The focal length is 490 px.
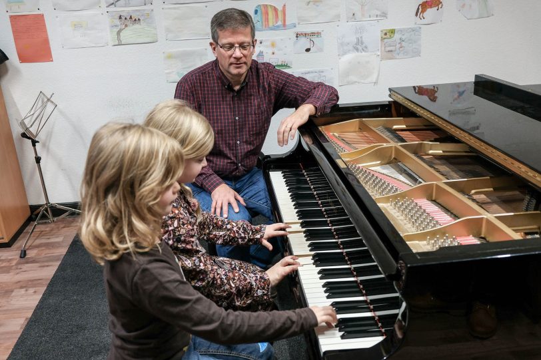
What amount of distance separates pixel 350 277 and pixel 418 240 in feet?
0.87

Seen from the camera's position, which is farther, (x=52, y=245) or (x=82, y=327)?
(x=52, y=245)

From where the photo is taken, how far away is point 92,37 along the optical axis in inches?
144

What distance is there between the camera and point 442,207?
179 cm

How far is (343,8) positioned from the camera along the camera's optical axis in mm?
3713

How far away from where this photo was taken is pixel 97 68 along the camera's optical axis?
3732mm

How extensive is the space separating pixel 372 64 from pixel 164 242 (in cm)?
293

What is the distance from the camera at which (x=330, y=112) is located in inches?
103

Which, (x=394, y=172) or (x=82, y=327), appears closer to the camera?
(x=394, y=172)

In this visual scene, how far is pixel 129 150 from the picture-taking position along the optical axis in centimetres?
124

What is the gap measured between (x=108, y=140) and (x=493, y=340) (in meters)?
1.14

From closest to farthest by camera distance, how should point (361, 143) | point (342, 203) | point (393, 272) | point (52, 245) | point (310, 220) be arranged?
point (393, 272) < point (342, 203) < point (310, 220) < point (361, 143) < point (52, 245)

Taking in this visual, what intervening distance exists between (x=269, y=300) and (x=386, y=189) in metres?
0.63

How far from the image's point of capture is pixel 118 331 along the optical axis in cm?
142

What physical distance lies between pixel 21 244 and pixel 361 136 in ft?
9.17

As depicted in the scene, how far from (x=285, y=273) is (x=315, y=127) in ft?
2.94

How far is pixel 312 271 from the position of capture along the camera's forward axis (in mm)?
1711

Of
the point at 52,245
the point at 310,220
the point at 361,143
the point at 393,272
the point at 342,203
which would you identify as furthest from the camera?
the point at 52,245

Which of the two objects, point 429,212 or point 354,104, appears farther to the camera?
point 354,104

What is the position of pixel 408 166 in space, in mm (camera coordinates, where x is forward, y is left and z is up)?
(2146, -611, 62)

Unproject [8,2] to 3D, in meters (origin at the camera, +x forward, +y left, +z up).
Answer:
(3.54, 1.90, 1.29)

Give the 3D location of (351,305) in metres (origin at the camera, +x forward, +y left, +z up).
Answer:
(1.51, -0.25, -0.39)

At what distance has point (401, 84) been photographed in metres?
4.00
